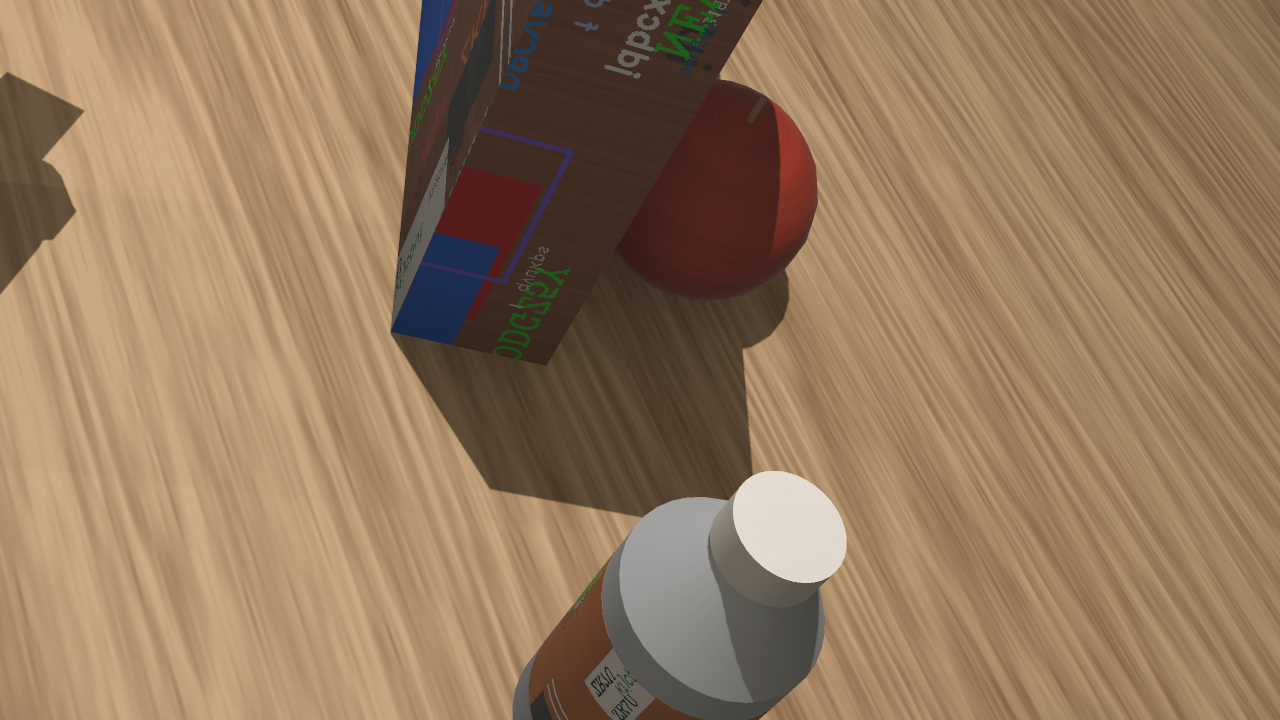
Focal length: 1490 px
Say the depth of the surface at [534, 633].
[A] 16.1cm
[B] 26.9cm
[C] 45.0cm
Answer: [C]
dist the bottle near [696, 612] to the surface at [534, 633]?
[A] 16.2cm
[B] 10.6cm
Answer: [B]
Can you see whether the surface at [1171, 437] or the bottle near [696, 612] is farther from the camera?
[A] the bottle near [696, 612]
[B] the surface at [1171, 437]
Answer: [B]
Give me the depth of the surface at [1044, 503].
[A] 38.4cm
[B] 56.6cm
Answer: [B]
